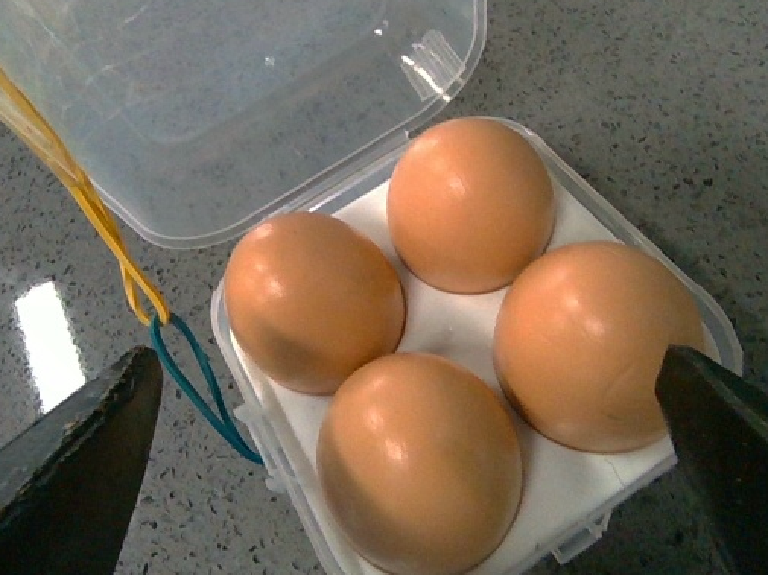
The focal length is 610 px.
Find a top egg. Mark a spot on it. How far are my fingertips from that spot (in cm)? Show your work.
Where the fingertips would meet: pixel (395, 364), depth ≈ 10.0 cm
Top egg: pixel (470, 193), depth ≈ 13.5 cm
Ahead = object depth - fingertip depth = 13.5 - 10.0 = 3.5 cm
Right of the fingertips ≈ 1.9 cm
Down from the fingertips ≈ -3.0 cm
Straight-line distance = √(ahead² + right² + down²) = √(3.5² + 1.9² + (-3.0)²) = 5.0 cm
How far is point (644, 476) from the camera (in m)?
0.118
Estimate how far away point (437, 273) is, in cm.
14.5
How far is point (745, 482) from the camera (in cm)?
8.0
